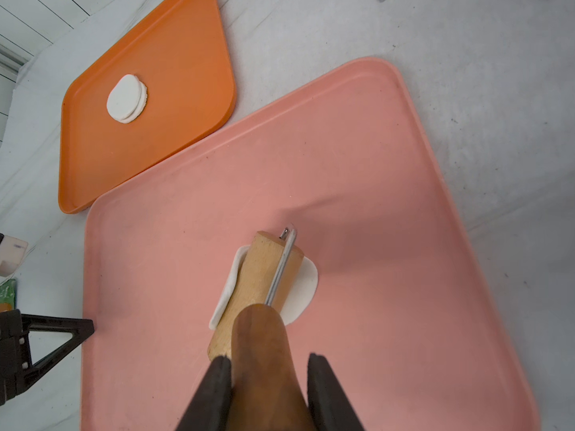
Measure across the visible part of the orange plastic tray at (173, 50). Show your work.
Real span ≈ 29.7 cm
Opposite edges: (59, 180), (224, 35)
Span in pixels = √((224 − 59)² + (180 − 35)²) = 220 px
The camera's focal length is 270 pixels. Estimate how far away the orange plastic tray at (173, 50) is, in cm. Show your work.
Depth = focal length × real span ÷ span in pixels = 270 × 29.7 ÷ 220 = 36.5 cm
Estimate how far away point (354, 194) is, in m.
0.20
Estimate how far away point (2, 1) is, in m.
0.49
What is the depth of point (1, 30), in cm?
54.0
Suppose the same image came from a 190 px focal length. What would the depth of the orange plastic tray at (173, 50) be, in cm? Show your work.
Depth = focal length × real span ÷ span in pixels = 190 × 29.7 ÷ 220 = 25.6 cm
